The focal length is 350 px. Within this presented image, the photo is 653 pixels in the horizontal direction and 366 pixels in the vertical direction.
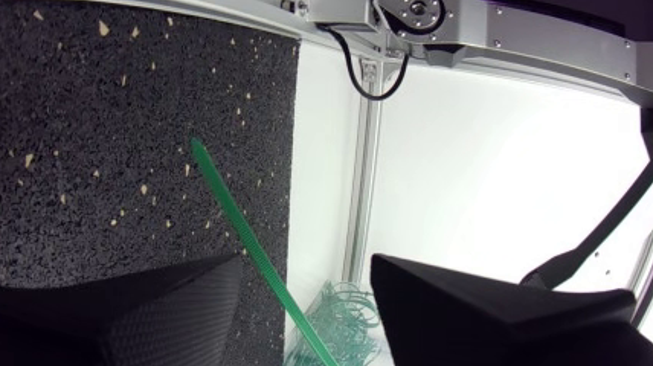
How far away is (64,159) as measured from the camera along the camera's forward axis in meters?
0.124

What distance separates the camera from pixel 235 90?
0.249 metres

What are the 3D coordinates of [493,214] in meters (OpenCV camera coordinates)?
(0.360, 0.069, 0.686)

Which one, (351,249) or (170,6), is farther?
(351,249)

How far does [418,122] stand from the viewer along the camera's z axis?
689 mm

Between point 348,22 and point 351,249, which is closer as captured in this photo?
point 348,22

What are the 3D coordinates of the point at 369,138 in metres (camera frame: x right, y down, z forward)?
(0.088, -0.091, 0.696)

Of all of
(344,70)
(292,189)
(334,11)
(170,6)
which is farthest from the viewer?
(344,70)

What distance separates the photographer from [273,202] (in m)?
0.345

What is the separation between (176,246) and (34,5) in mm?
170

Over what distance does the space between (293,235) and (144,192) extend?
0.286 meters

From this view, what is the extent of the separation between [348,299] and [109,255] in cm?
49.6

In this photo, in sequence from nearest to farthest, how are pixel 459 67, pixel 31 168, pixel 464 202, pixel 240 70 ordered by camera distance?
1. pixel 31 168
2. pixel 240 70
3. pixel 459 67
4. pixel 464 202

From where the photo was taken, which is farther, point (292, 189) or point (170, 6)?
point (292, 189)

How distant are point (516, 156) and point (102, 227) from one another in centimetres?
70.7

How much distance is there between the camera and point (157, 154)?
18.5 centimetres

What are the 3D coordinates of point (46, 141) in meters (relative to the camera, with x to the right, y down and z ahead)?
(-0.120, -0.017, 0.113)

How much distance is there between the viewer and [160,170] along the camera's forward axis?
189 mm

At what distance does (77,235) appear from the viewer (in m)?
0.136

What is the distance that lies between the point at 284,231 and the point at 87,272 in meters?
0.250

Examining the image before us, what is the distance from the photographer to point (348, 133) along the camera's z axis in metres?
0.627

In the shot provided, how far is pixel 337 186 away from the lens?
0.623 metres

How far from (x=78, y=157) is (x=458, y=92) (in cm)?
66.2
